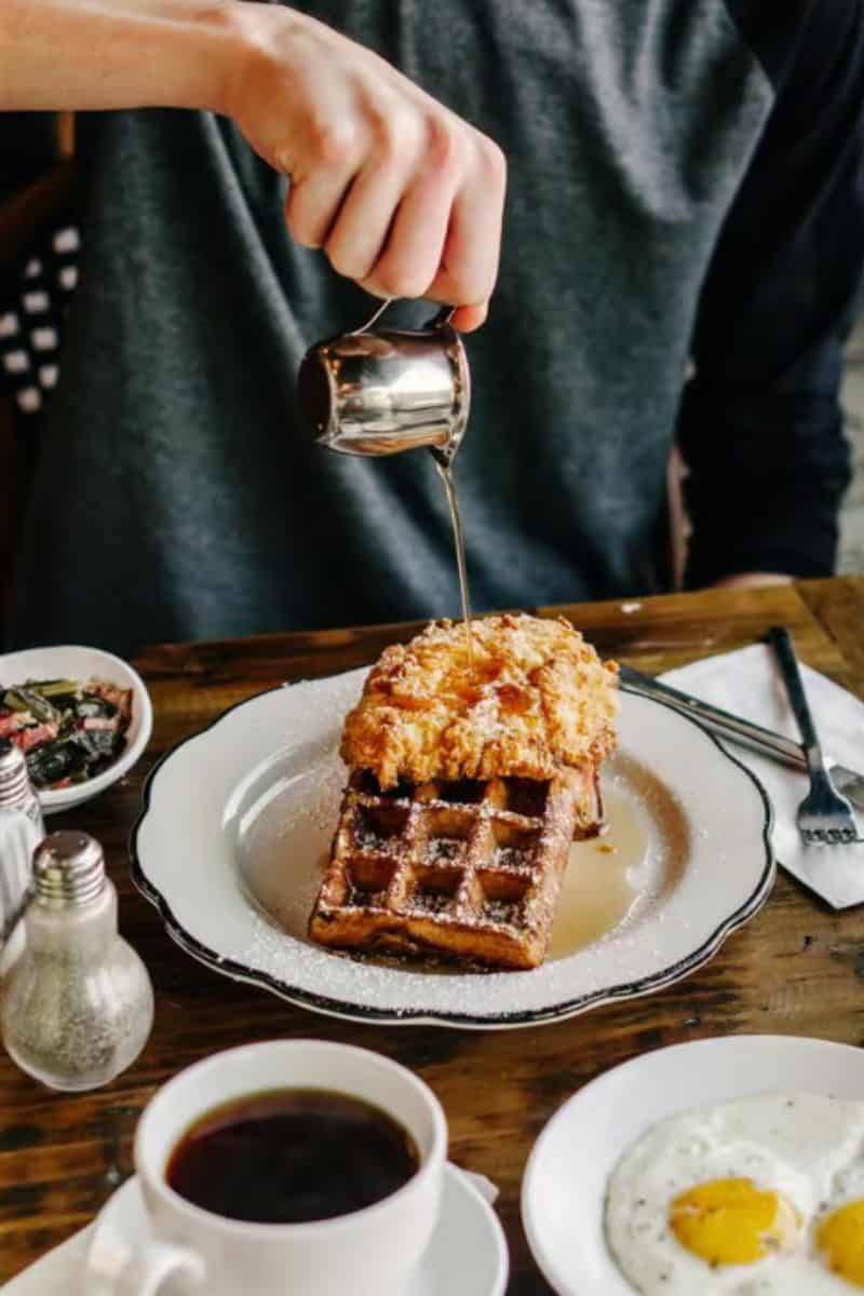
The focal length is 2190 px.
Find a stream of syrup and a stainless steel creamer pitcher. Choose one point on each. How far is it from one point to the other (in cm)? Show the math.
Stream of syrup: at (460, 551), depth ≈ 98.4 cm
Stainless steel creamer pitcher: at (388, 389), depth ≈ 93.2 cm
Gap across the image ≈ 7.4 cm
Depth gap = 98.4 - 93.2 = 5.2 cm
Straight-line distance = sqrt(gap across the image^2 + depth gap^2) = sqrt(7.4^2 + 5.2^2) = 9.0 cm
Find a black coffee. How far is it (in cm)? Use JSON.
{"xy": [291, 1156], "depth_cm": 71.0}
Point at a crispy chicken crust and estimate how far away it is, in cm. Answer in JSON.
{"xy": [483, 705], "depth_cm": 95.3}
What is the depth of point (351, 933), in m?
0.88
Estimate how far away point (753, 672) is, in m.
1.10
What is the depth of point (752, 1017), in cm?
85.7
